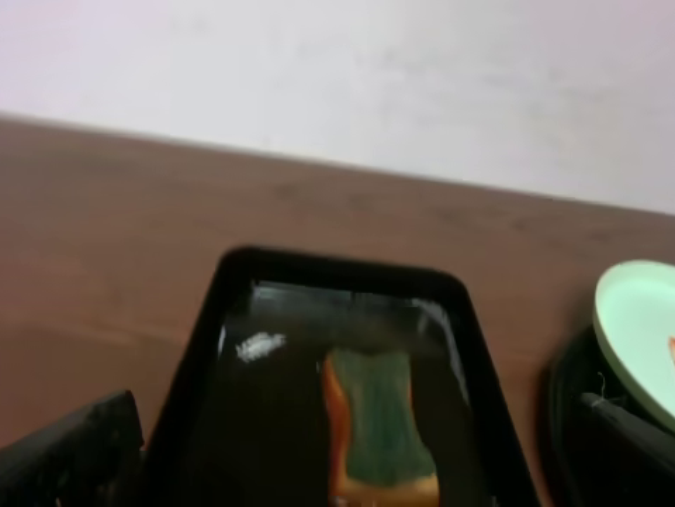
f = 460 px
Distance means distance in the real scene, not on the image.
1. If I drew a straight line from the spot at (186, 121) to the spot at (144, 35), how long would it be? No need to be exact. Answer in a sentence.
Measured point to point, the spot at (186, 121) and the spot at (144, 35) are 104 mm apart.
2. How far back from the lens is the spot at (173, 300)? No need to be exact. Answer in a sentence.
The spot at (173, 300) sits 351 mm from the camera.
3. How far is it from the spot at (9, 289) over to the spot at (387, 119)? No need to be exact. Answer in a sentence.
The vector from the spot at (9, 289) to the spot at (387, 119) has a length of 432 mm.
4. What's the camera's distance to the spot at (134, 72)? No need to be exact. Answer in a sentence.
The range from the camera to the spot at (134, 72) is 549 mm.
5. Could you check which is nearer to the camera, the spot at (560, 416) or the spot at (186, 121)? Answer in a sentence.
Of the spot at (560, 416) and the spot at (186, 121), the camera is closer to the spot at (560, 416).
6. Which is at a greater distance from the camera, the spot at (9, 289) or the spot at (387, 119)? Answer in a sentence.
Of the spot at (9, 289) and the spot at (387, 119), the camera is farther from the spot at (387, 119).
